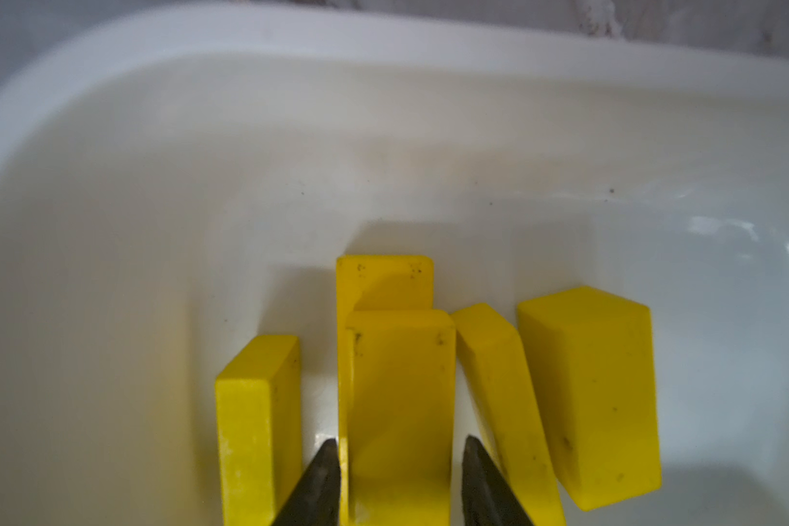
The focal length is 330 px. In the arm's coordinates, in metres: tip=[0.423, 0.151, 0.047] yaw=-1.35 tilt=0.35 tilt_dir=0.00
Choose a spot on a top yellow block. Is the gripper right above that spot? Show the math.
Top yellow block: pixel (399, 384)
Where the gripper would land: (404, 456)
Error right in the picture ≈ -0.001 m
Error up in the picture ≈ 0.023 m
Picture right, in the arm's axes = (cos(yaw), sin(yaw)) = (cos(-1.35), sin(-1.35)) = (0.219, -0.976)
Picture up, in the arm's axes = (-sin(yaw), cos(yaw)) = (0.976, 0.219)
Move = error right × picture right + error up × picture up = -0.001 × (0.219, -0.976) + 0.023 × (0.976, 0.219) = (0.022, 0.006) m
New position = tip + move = (0.423, 0.151) + (0.022, 0.006) = (0.445, 0.157) m
Distance to move = √(0.022² + 0.006²) = 0.023 m
Lined up (within 0.02 m)? 0.023 ≥ 0.02, so no
